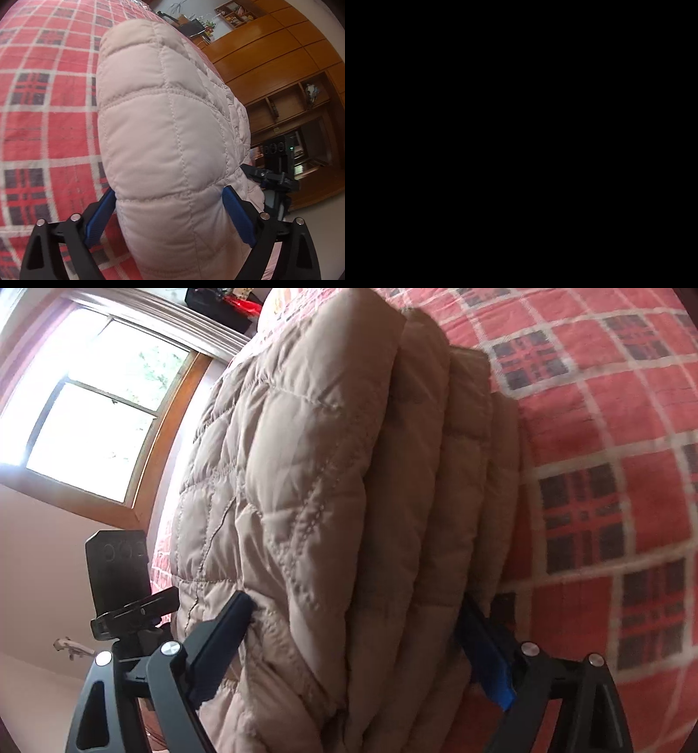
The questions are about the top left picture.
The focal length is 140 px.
I'd like to know how much farther point column 222, row 183 is than point column 92, row 205 from where the camera is.
Answer: 3.4 centimeters
What's the distance to the pale quilted puffer jacket at column 158, row 106 from the camera position?
Answer: 9.2 centimeters
how far away is point column 194, row 156 from the camera in this shot
Answer: 9.3 centimeters
Check whether the distance from the camera to point column 241, row 227 exceeds 5 centimeters. Answer yes or no.
Answer: yes
What's the distance from my viewpoint to point column 69, row 52?
Answer: 11.3 centimeters
